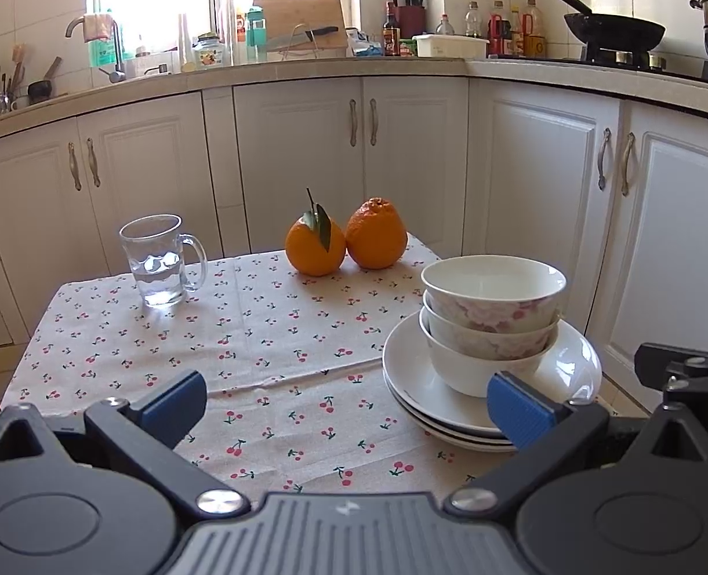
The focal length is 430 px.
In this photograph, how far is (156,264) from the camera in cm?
47.5

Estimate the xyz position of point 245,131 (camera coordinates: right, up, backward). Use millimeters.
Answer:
(-309, 444, -1149)

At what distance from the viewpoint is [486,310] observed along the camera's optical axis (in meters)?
0.273

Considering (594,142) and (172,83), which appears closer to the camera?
(594,142)

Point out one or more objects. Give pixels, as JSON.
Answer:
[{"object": "glass mug", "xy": [160, 260]}]

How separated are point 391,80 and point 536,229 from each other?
623 millimetres

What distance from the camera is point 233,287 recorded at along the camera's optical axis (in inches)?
21.38

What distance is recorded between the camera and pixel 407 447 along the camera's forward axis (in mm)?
315

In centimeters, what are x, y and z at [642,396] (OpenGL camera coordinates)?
(70.3, -27.1, -86.0)

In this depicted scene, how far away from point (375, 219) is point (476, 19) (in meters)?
1.302

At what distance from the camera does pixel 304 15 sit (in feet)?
4.641

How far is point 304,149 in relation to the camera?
123.1 centimetres

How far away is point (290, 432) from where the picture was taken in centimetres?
33.1

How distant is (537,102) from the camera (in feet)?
3.312

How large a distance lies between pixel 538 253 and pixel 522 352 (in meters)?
0.986

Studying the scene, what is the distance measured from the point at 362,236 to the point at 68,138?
979 mm

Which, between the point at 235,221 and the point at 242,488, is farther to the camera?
the point at 235,221

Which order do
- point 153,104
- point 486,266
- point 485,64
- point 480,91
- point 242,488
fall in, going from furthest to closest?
point 480,91
point 485,64
point 153,104
point 486,266
point 242,488
